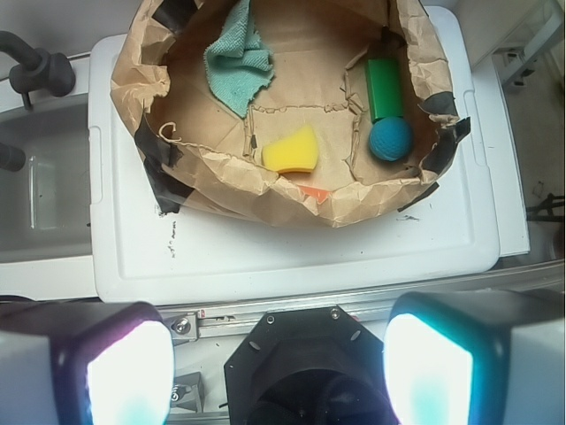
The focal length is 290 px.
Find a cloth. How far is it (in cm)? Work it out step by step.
Location: (240, 57)
Edge pixels: (218, 38), (271, 78)
Size in the image = √((271 − 218)² + (78 − 38)²) = 66 px
Real size ≈ 6.4 cm
Distance = focal length × real size / size in the image = 290 × 6.4 / 66 = 28.1 cm
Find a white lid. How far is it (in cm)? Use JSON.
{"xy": [292, 252], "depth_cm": 29.9}
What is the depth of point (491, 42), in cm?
25.8
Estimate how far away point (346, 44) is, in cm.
30.6
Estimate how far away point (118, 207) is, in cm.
31.0
